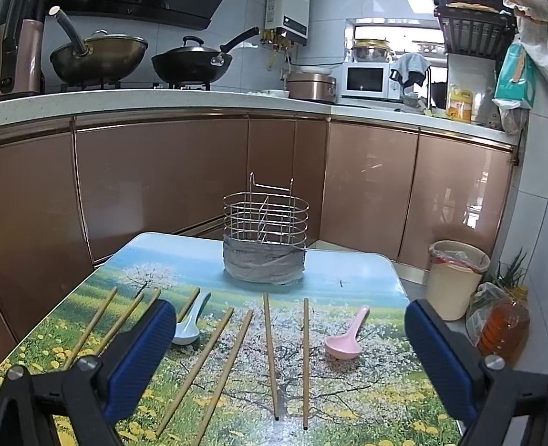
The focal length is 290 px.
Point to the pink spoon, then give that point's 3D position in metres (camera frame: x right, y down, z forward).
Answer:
(345,337), at (0.096, 0.157, 0.371)

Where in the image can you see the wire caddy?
(265, 237)

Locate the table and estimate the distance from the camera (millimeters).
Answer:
(391, 279), 529 millimeters

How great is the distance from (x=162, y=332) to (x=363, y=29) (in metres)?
2.17

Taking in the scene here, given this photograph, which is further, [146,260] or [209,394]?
[146,260]

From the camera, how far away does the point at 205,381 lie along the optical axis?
304 millimetres

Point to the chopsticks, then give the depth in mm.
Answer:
(270, 356), 349 mm

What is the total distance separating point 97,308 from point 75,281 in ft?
0.72

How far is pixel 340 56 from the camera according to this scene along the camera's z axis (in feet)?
5.61

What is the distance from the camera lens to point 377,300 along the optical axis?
467 millimetres

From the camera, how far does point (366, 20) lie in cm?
152.9

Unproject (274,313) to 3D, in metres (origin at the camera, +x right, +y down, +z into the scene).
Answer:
(0.001, 0.138, 0.437)

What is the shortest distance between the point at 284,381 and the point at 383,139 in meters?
1.17

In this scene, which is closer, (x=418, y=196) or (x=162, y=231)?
(x=162, y=231)

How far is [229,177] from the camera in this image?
898mm

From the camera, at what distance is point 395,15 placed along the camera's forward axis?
141.2 centimetres

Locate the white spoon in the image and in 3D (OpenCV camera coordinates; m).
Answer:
(189, 325), at (-0.120, 0.143, 0.380)

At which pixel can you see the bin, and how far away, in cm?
(457,277), 94.1 cm

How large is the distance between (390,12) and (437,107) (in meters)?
0.71

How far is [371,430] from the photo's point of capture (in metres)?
0.24

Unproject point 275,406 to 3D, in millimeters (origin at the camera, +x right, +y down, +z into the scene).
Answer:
(-1, 200, 275)

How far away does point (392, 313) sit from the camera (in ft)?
1.42

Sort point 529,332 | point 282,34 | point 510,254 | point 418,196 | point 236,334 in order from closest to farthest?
point 236,334 < point 529,332 < point 510,254 < point 418,196 < point 282,34
